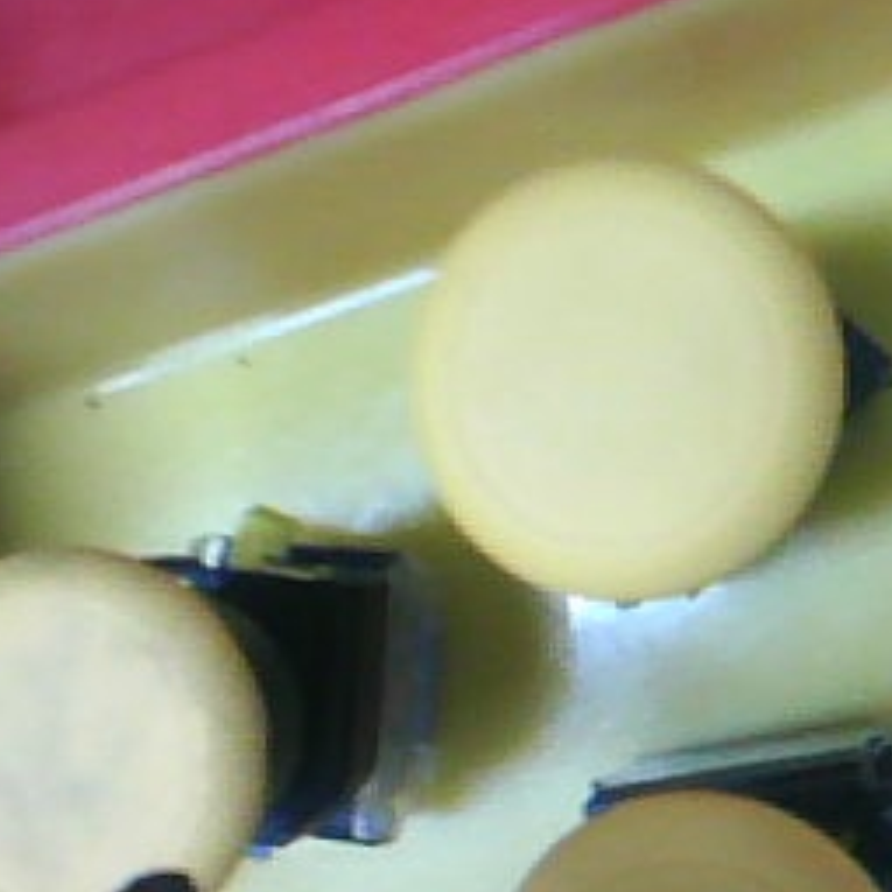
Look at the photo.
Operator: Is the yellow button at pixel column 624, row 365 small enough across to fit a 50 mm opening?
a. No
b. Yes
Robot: b
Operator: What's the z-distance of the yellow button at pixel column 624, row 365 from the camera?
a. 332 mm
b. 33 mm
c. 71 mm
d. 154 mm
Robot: d
